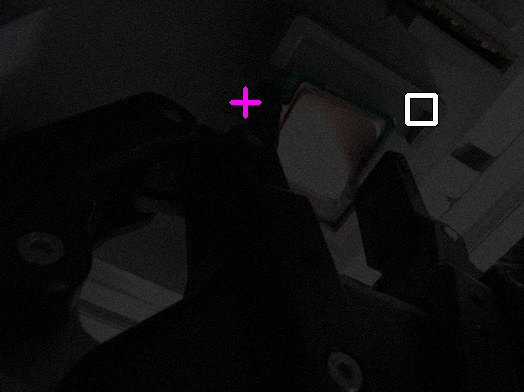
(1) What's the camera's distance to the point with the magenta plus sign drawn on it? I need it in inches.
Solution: ~6.4 inches.
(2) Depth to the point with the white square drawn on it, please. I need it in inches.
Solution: ~5.8 inches.
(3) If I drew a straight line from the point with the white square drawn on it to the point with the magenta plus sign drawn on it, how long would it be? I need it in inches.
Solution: ~2.4 inches.
